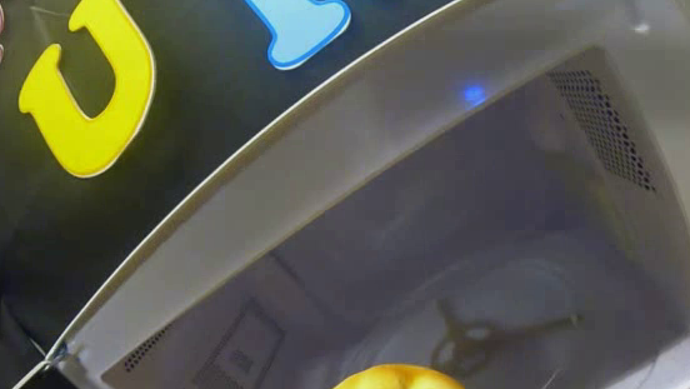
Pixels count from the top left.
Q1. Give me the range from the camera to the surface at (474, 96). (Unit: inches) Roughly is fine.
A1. Depth: 4 inches.

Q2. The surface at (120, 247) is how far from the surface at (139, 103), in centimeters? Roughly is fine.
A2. The distance is about 25 centimeters.

